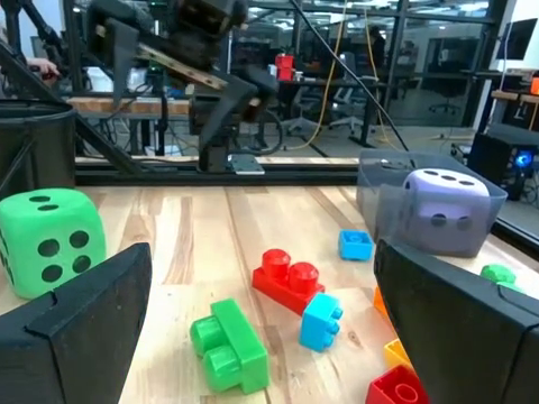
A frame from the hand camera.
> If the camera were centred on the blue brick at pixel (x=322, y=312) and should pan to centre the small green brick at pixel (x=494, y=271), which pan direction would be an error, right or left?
left
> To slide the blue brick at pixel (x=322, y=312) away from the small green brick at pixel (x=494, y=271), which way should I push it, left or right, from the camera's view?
left
